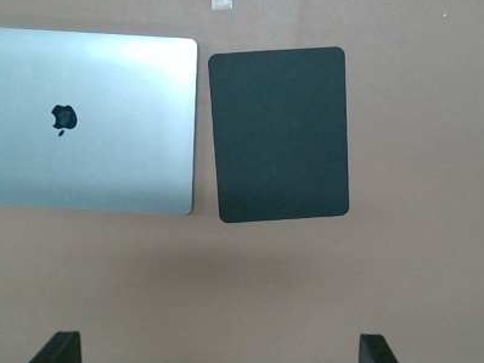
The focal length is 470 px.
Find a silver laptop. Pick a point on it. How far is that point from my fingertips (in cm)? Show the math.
Where the fingertips would meet: pixel (221, 344), depth ≈ 16.4 cm
Silver laptop: pixel (58, 118), depth ≈ 55.7 cm
Ahead = object depth - fingertip depth = 55.7 - 16.4 = 39.3 cm
Right of the fingertips ≈ -21.7 cm
Down from the fingertips ≈ -11.8 cm
Distance = √(ahead² + right² + down²) = √(39.3² + (-21.7)² + (-11.8)²) = 46.4 cm
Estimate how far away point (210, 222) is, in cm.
59.3
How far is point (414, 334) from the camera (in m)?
0.62
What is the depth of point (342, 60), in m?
0.56
